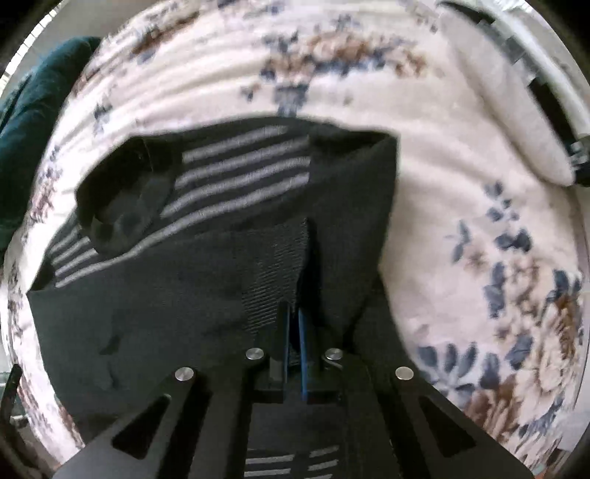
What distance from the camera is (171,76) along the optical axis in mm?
201

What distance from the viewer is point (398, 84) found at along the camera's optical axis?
0.16m

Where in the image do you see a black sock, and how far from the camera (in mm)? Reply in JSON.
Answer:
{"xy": [155, 314], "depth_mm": 136}

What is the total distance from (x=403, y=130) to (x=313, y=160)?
87 millimetres

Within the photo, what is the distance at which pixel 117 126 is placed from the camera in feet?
0.67

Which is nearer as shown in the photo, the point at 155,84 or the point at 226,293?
the point at 226,293

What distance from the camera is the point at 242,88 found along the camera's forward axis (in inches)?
7.22

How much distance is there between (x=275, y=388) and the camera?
2.43 inches

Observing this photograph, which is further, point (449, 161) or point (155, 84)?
point (155, 84)

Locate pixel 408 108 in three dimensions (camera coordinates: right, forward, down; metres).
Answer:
(0.106, 0.158, -0.129)

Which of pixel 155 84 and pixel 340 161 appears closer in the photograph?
pixel 340 161

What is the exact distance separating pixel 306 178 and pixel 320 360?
0.12 m

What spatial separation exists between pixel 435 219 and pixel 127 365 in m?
0.26

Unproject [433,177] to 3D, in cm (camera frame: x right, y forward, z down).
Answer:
(11.1, 14.7, -5.7)

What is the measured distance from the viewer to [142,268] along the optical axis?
0.14 meters

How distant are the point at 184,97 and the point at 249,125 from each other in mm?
114

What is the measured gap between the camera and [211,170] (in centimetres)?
16.5

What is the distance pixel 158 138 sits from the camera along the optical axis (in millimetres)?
163
